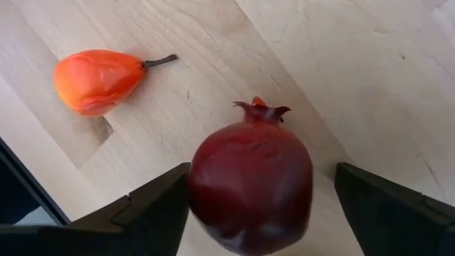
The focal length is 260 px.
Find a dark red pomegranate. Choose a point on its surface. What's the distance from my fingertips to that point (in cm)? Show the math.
Where the fingertips would meet: at (263, 172), depth ≈ 10.9 cm
Dark red pomegranate: at (251, 174), depth ≈ 7.9 cm
Ahead = object depth - fingertip depth = 7.9 - 10.9 = -3.0 cm
Right of the fingertips ≈ -0.6 cm
Down from the fingertips ≈ -0.4 cm
Distance = sqrt(ahead^2 + right^2 + down^2) = sqrt((-3.0)^2 + (-0.6)^2 + (-0.4)^2) = 3.1 cm
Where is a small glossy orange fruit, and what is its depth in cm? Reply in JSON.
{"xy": [98, 75], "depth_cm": 10.3}
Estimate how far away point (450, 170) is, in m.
0.09
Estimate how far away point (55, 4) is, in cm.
12.5
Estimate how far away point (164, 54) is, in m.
0.11
